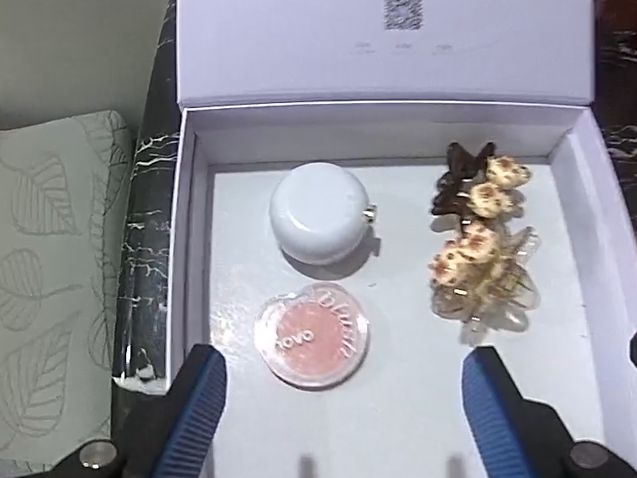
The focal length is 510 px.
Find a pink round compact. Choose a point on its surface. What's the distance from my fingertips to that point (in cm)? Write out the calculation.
Where the fingertips would meet: pixel (346, 351), depth ≈ 13.1 cm
Pink round compact: pixel (313, 335), depth ≈ 24.8 cm
Ahead = object depth - fingertip depth = 24.8 - 13.1 = 11.7 cm
Right of the fingertips ≈ -1.6 cm
Down from the fingertips ≈ 2.3 cm
Distance = sqrt(ahead^2 + right^2 + down^2) = sqrt(11.7^2 + (-1.6)^2 + 2.3^2) = 12.0 cm
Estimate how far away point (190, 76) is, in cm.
23.8
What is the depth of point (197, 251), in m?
0.254
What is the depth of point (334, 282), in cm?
27.0
